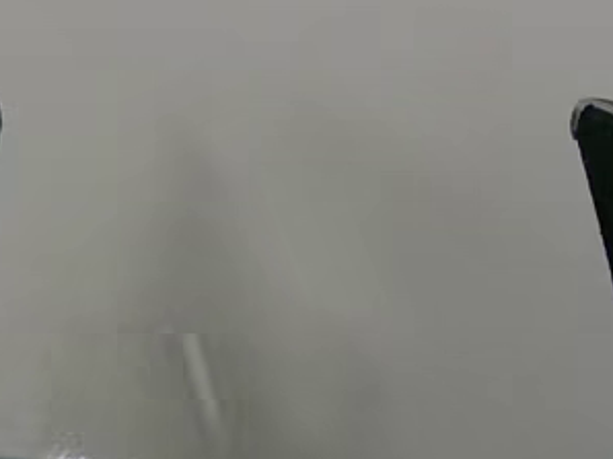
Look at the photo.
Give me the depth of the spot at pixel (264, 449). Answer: about 139 mm
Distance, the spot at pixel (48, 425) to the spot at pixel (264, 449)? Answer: about 37 mm
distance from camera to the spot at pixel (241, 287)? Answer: about 148 mm
